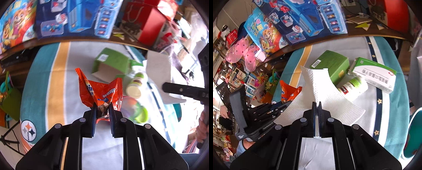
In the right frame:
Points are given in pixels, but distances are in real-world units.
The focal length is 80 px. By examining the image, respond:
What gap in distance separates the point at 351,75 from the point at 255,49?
901 mm

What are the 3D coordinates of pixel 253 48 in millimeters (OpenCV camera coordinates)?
(-795, -456, 711)

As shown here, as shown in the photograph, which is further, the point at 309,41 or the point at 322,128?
the point at 309,41

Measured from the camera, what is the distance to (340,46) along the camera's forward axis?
34.6 cm

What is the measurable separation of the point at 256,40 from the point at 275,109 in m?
0.795

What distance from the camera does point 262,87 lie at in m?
0.882

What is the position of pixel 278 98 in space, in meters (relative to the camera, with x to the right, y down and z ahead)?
(-0.185, 0.071, 0.362)

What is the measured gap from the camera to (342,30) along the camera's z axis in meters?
0.332

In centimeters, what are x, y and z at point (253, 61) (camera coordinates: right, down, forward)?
(-78.8, -29.0, 75.5)

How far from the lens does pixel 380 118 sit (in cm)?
15.5

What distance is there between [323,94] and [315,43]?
1.278 feet

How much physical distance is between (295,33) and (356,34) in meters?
0.357

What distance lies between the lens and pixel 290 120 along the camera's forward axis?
0.113 metres

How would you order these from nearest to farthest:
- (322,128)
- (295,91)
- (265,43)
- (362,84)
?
1. (322,128)
2. (362,84)
3. (295,91)
4. (265,43)

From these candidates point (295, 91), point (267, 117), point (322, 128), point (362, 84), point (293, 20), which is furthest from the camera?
point (293, 20)

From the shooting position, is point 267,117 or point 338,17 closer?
point 267,117

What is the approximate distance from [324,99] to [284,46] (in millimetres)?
642

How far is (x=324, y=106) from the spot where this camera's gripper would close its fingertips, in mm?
12

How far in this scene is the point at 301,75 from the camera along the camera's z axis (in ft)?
1.195

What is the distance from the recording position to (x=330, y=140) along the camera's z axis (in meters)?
0.189

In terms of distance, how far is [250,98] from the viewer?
1601 mm

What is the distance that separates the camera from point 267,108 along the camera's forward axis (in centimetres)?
18.1

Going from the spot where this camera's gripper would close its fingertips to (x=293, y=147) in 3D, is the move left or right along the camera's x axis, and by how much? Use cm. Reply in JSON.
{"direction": "left", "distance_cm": 1.8}

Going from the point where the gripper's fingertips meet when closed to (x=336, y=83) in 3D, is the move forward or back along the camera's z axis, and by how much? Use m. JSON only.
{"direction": "forward", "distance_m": 0.124}

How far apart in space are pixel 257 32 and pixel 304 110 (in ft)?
2.531

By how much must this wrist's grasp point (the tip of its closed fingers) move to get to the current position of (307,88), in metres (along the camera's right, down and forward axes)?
(-0.018, -0.030, 0.013)

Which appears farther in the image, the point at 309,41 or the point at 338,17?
the point at 309,41
